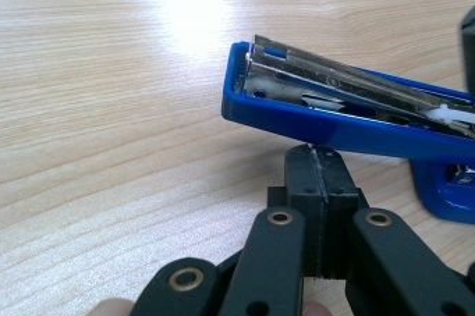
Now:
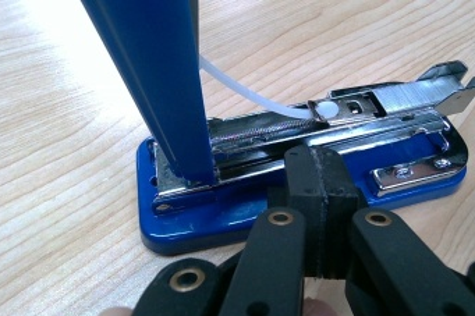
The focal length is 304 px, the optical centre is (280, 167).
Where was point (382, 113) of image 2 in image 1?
moved
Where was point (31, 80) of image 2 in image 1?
[297, 28]
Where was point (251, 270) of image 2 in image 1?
on the gripper
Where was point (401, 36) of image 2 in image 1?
out of view
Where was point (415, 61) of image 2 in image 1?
out of view
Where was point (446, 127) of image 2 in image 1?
out of view
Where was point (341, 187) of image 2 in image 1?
on the gripper
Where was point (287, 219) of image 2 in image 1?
on the gripper
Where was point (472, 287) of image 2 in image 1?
on the gripper
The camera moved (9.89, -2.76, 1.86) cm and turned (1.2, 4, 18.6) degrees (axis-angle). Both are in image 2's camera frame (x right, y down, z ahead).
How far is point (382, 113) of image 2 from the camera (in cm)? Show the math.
In image 1: it moved, so can't triangulate
Estimated depth ~ 10.9 cm
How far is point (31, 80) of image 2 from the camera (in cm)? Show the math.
In image 1: (297, 28)
Lens distortion: small
With the camera's turn undone = (297, 28) rotated by (-1.2, -4, -18.6) degrees = (232, 40)
Disparity in x = 232 - 31 = 201 px
Pixels from centre = 232 - 280 = -48 px
Depth = (focal length * move right - pixels from centre * move ahead) / disparity = (304 * 9.89 - (-48) * 1.86) / 201 = (3006.56 - (-89.28)) / 201 = 3095.84 / 201 = 15.4 cm
